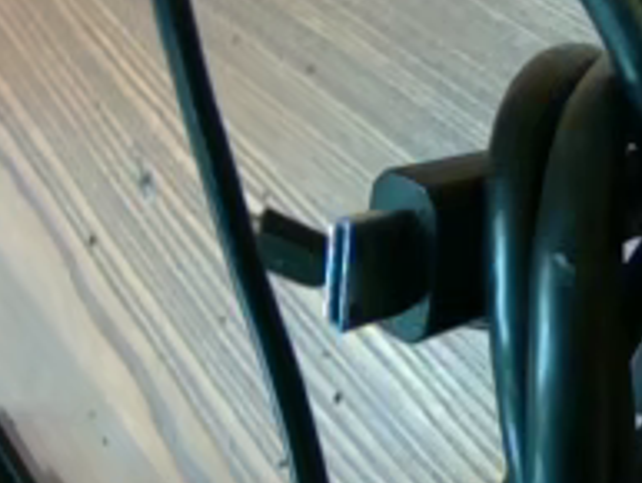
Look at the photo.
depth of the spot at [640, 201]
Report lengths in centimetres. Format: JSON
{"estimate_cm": 9.3}
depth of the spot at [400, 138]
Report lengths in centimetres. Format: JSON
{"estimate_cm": 30.7}
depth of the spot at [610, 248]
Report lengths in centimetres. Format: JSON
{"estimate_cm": 8.2}
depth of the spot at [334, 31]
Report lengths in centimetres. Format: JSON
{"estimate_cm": 32.9}
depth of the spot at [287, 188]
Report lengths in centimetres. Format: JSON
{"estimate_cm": 35.6}
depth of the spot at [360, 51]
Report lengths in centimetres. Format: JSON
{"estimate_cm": 31.9}
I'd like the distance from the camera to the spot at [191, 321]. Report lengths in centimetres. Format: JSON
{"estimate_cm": 41.6}
